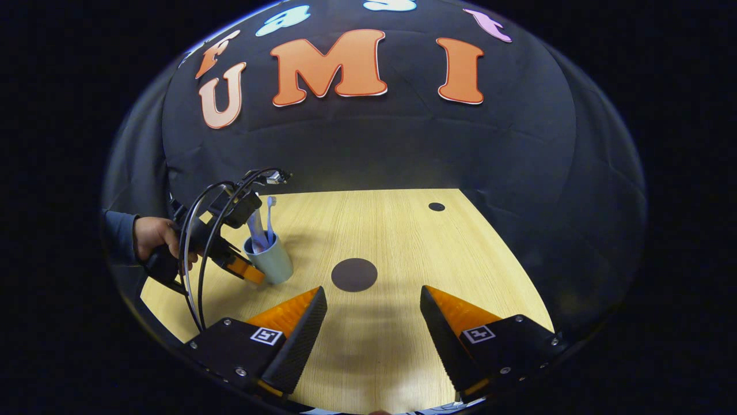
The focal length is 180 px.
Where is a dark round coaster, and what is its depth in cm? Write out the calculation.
Position in the image: (354, 271)
Edges: (331, 275), (377, 275)
Apparent size = 377 - 331 = 46 px
Physical size ≈ 9.1 cm
Distance from the camera = focal length * physical size / apparent size = 180 * 9.1 / 46 = 35.6 cm
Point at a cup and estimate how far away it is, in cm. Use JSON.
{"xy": [272, 261], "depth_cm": 29.5}
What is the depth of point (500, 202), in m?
0.592
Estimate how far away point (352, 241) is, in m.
0.431
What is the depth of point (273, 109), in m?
0.475
